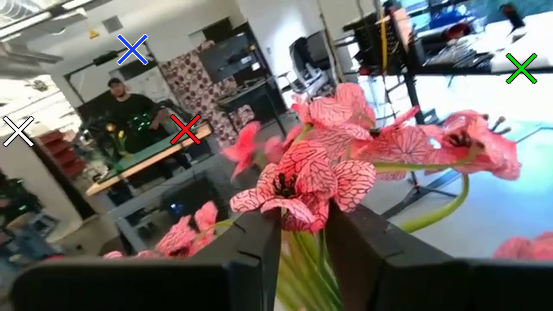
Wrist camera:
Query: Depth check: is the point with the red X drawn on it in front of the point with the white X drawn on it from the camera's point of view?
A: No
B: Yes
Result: B
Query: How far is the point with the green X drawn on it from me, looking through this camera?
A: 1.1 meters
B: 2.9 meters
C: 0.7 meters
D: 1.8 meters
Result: A
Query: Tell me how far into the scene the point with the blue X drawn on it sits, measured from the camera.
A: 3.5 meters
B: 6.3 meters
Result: A
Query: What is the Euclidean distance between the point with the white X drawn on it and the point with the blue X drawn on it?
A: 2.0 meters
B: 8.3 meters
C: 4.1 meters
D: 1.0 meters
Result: A
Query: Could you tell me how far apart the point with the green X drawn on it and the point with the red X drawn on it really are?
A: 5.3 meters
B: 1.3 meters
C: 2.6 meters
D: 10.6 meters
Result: C
